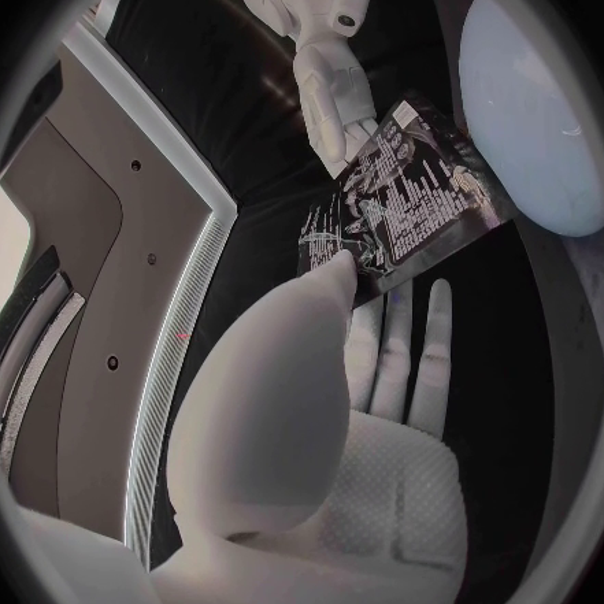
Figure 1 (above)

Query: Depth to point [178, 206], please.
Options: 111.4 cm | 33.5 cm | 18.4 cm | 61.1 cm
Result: 111.4 cm
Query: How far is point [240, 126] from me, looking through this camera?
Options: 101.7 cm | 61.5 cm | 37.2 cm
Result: 101.7 cm
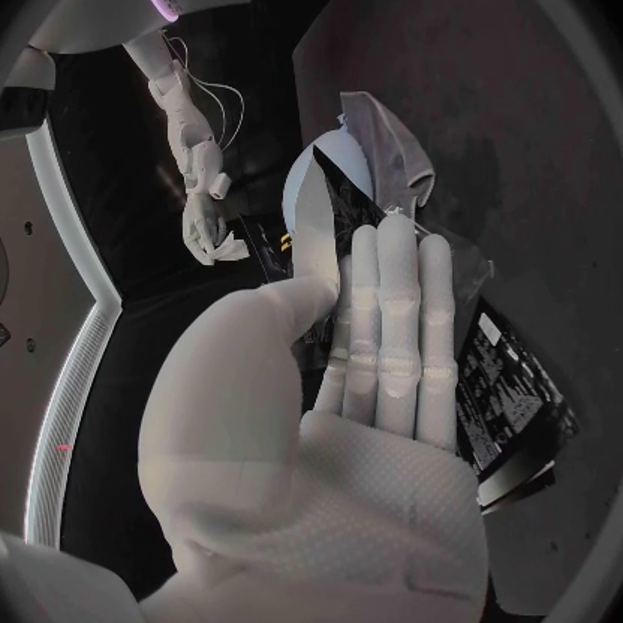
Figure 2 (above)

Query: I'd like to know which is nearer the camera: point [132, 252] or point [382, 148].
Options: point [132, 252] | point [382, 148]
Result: point [382, 148]
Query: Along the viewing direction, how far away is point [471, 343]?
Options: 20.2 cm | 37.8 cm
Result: 20.2 cm
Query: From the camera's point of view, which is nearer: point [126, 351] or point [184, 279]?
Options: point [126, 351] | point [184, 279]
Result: point [126, 351]
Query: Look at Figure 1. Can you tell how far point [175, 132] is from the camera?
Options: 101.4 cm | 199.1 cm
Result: 101.4 cm
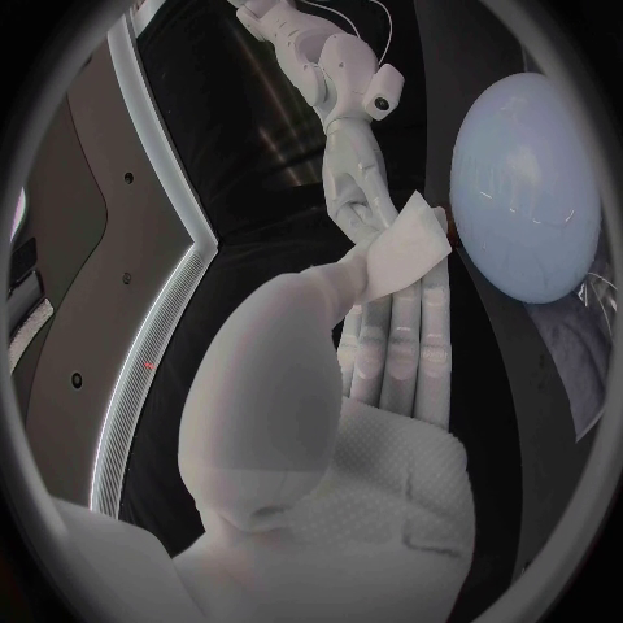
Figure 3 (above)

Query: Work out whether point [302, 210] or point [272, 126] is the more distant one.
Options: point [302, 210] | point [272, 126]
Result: point [302, 210]
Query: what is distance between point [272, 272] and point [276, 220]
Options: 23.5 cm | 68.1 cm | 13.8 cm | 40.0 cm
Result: 40.0 cm
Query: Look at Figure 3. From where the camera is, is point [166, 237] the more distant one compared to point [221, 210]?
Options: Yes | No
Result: No
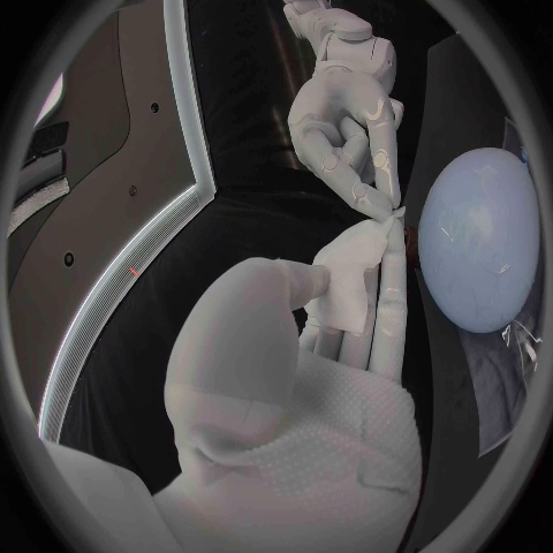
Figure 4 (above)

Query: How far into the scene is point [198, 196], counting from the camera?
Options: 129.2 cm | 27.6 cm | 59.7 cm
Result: 129.2 cm
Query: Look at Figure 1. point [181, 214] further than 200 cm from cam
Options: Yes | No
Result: No
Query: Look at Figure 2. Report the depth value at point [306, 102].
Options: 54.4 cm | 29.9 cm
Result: 54.4 cm
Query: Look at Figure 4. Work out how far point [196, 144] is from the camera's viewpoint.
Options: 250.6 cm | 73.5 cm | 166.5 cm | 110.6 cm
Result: 110.6 cm
